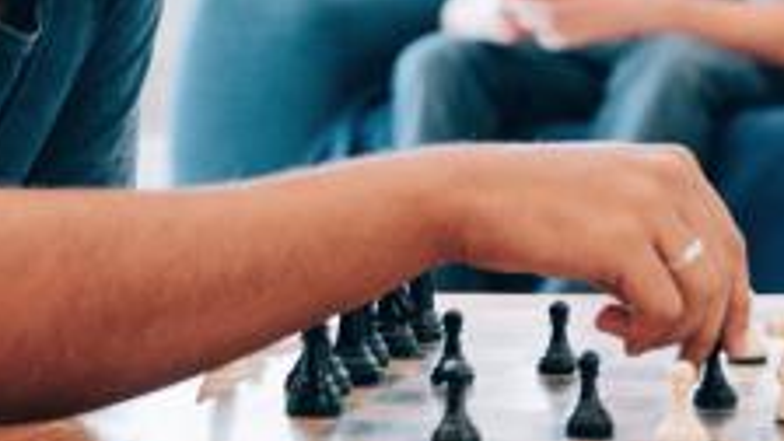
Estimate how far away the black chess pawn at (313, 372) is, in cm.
115.4
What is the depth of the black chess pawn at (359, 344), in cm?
128.1
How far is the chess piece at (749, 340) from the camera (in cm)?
128.0
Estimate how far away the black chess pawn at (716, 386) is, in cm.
113.6
